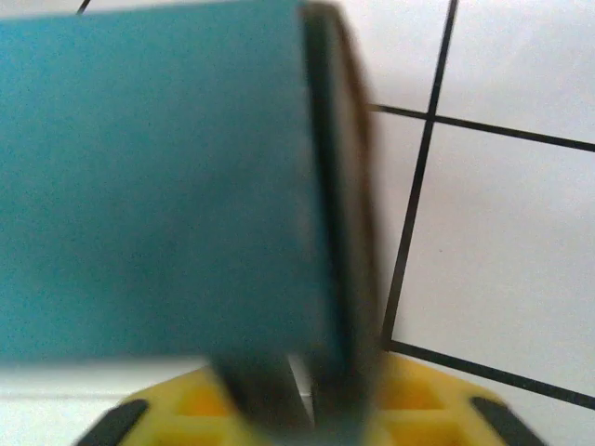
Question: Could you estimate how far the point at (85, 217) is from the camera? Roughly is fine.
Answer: About 16 centimetres.

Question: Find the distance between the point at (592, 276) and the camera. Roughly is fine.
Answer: The point at (592, 276) sits about 13 centimetres away.

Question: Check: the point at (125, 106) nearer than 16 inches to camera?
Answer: yes

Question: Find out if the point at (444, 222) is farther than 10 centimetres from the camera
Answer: yes

